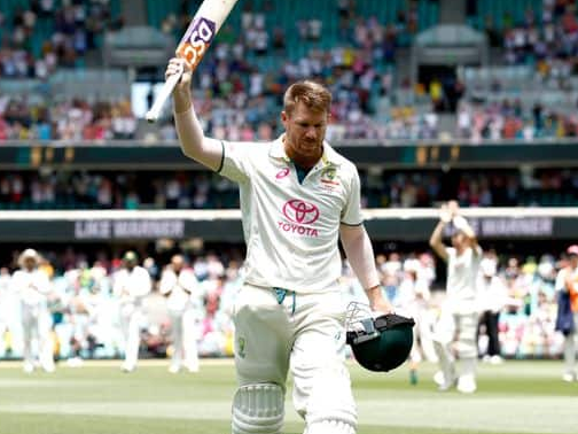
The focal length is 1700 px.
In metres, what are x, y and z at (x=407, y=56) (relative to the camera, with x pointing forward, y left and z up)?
(53.95, -3.76, 5.07)

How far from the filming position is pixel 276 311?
841cm

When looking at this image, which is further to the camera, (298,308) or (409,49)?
(409,49)

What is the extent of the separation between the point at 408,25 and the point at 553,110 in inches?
258

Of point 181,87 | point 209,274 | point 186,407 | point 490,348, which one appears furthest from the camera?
point 209,274

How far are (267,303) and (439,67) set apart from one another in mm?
46049

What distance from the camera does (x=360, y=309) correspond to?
348 inches

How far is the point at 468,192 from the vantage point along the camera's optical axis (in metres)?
51.1

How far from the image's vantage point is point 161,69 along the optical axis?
53.2 m

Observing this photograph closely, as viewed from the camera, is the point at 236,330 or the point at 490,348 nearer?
the point at 236,330

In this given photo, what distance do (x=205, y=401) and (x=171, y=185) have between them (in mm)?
30331

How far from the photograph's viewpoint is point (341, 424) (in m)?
8.16

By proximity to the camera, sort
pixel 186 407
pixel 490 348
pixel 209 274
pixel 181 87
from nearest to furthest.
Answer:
pixel 181 87
pixel 186 407
pixel 490 348
pixel 209 274

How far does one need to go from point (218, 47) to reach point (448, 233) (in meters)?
11.2

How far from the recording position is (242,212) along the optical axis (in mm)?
8893

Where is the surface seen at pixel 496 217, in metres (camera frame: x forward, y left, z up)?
(48.33, -5.88, -0.02)

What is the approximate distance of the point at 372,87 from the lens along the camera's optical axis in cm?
5268

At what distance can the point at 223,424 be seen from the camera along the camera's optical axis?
55.7 ft

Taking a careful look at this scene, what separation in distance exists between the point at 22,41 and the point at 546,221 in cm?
1783

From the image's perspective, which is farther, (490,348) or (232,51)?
(232,51)

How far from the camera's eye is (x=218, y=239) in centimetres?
4922

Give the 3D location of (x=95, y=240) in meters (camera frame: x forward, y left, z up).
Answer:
(49.17, 5.58, -0.68)

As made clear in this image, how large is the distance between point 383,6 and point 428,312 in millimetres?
24836
